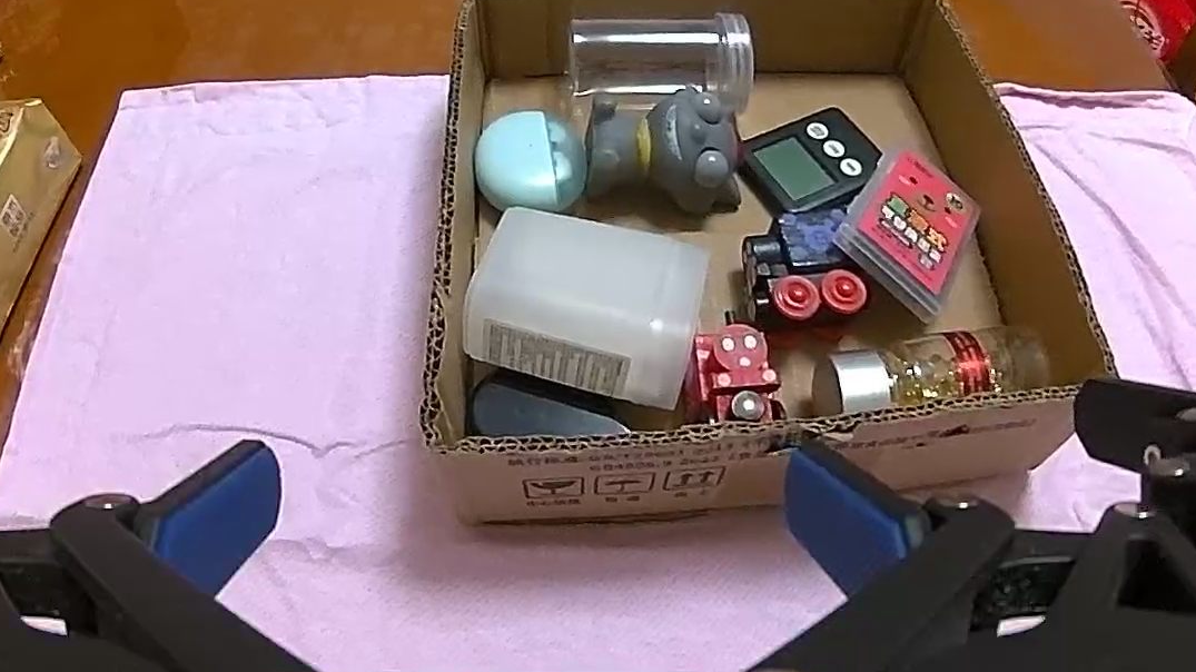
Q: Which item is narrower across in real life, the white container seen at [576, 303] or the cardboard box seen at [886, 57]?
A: white container
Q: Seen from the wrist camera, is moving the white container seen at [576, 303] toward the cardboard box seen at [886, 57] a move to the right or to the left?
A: right
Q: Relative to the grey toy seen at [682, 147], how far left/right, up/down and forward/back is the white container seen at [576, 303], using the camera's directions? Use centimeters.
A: left by 5, down by 6, back by 6
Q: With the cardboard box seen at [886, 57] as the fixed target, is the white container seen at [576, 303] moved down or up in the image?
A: up
